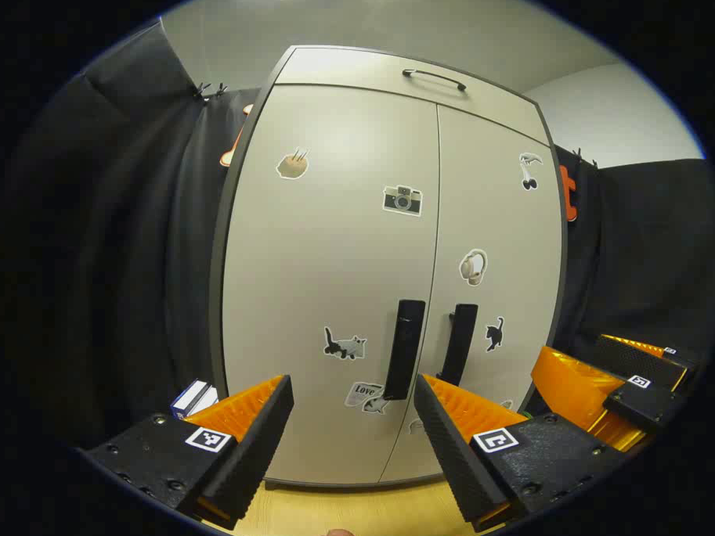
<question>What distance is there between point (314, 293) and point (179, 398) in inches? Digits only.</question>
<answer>17.1</answer>
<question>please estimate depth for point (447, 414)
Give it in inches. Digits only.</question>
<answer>3.6</answer>
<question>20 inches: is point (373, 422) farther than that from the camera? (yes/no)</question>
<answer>no</answer>
